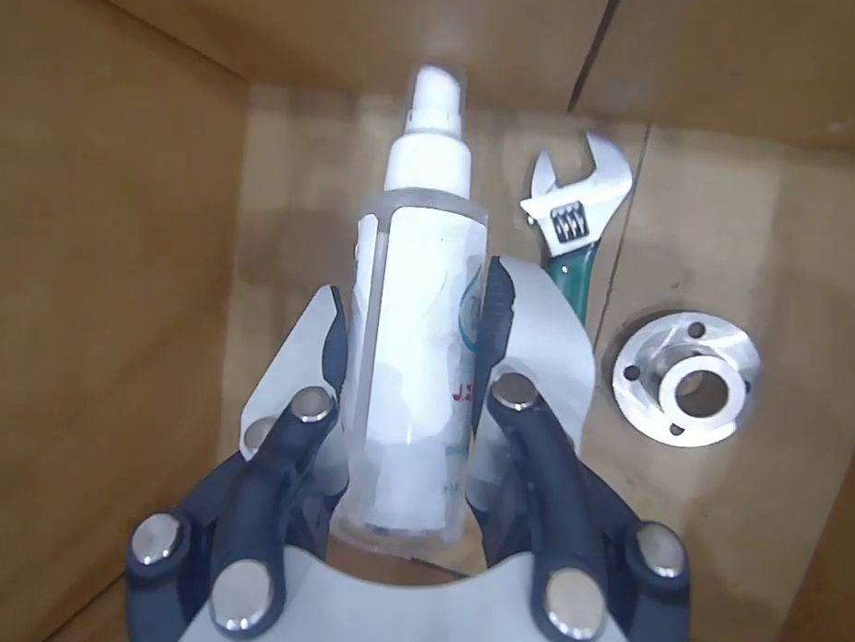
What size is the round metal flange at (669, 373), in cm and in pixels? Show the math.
True size ≈ 5.6 cm
Endpoints: (615, 359), (753, 397)
Apparent size = √((753 − 615)² + (397 − 359)²) = 143 px
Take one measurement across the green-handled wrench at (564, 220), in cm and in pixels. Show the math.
True size ≈ 3.4 cm
Endpoints: (521, 205), (601, 233)
Apparent size = √((601 − 521)² + (233 − 205)²) = 85 px
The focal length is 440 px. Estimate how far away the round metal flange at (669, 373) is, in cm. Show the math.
Depth = focal length × true size ÷ apparent size = 440 × 5.6 ÷ 143 = 17.2 cm
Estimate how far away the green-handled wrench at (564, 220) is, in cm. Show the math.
Depth = focal length × true size ÷ apparent size = 440 × 3.4 ÷ 85 = 17.6 cm
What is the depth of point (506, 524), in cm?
7.6
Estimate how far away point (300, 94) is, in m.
0.20
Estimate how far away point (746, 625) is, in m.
0.18
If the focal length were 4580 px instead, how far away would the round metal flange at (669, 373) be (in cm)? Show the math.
Depth = focal length × true size ÷ apparent size = 4580 × 5.6 ÷ 143 = 179.4 cm
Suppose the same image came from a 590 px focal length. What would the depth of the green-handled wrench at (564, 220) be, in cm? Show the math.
Depth = focal length × true size ÷ apparent size = 590 × 3.4 ÷ 85 = 23.6 cm
